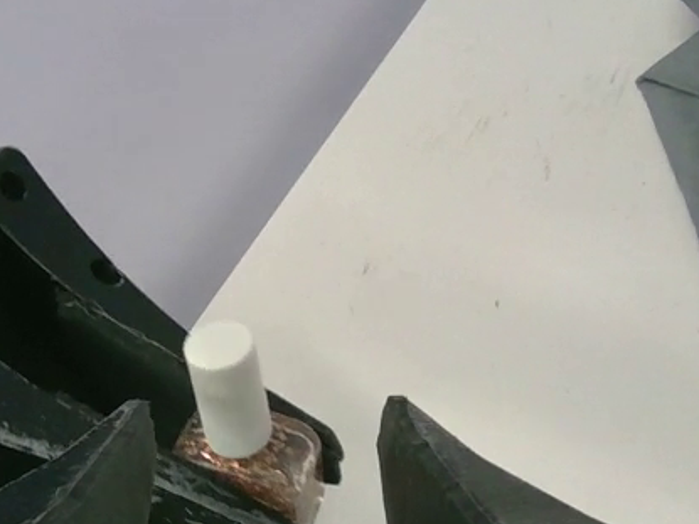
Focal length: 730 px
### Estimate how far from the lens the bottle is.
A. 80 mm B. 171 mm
B

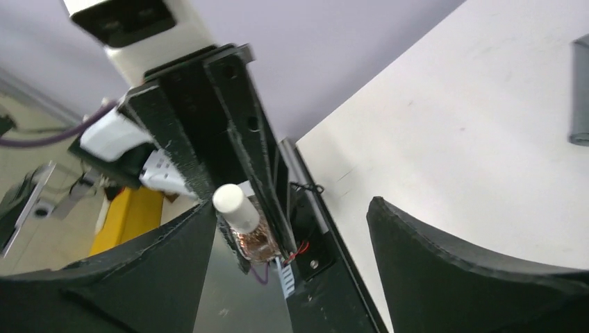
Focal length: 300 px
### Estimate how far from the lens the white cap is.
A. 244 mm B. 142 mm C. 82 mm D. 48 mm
B

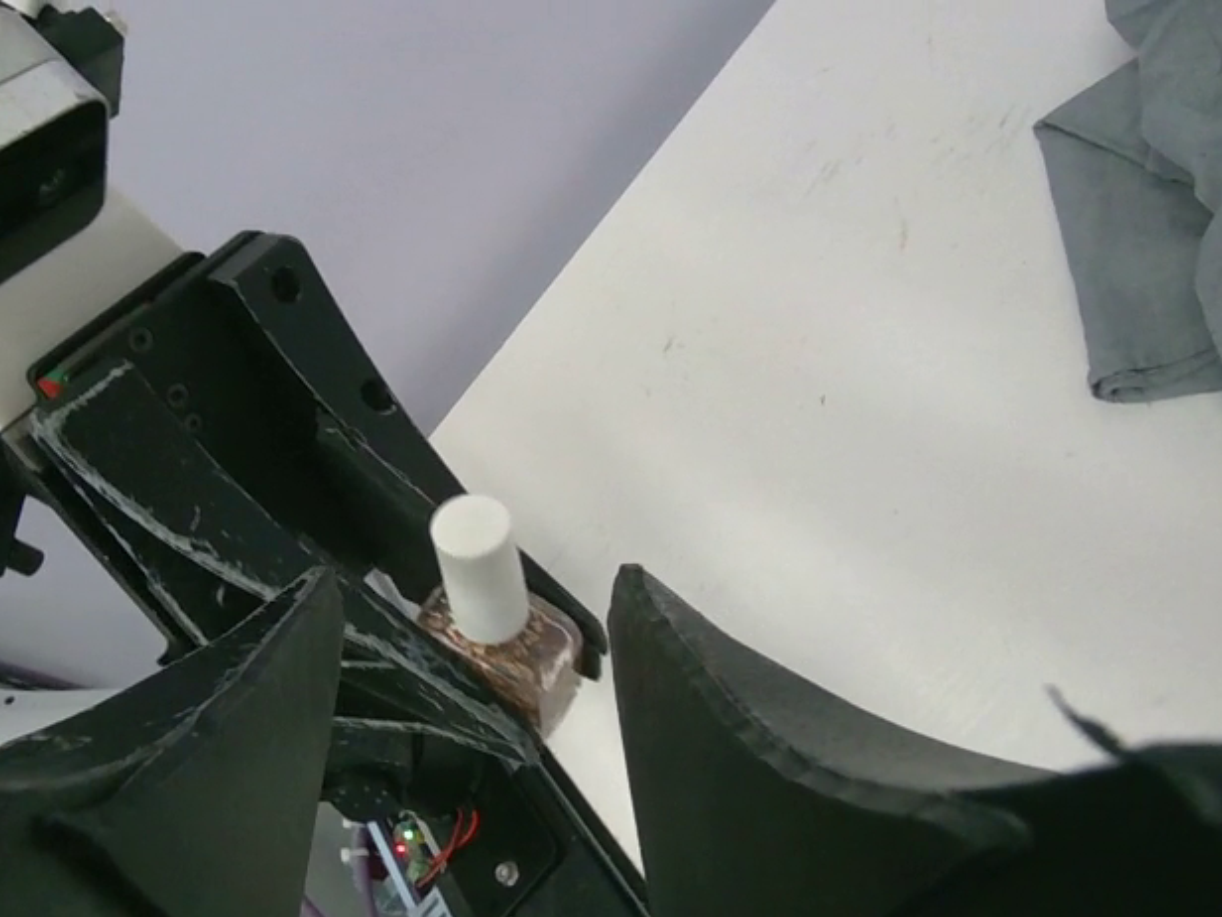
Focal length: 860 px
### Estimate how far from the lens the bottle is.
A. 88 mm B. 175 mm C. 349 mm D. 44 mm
B

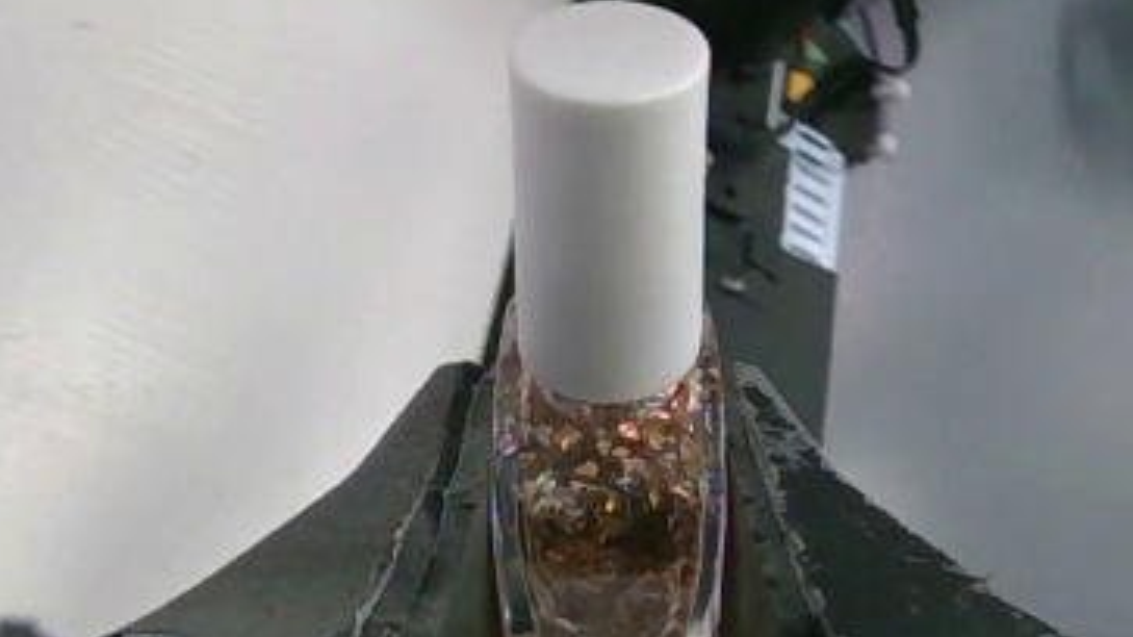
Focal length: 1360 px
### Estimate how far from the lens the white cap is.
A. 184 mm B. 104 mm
B

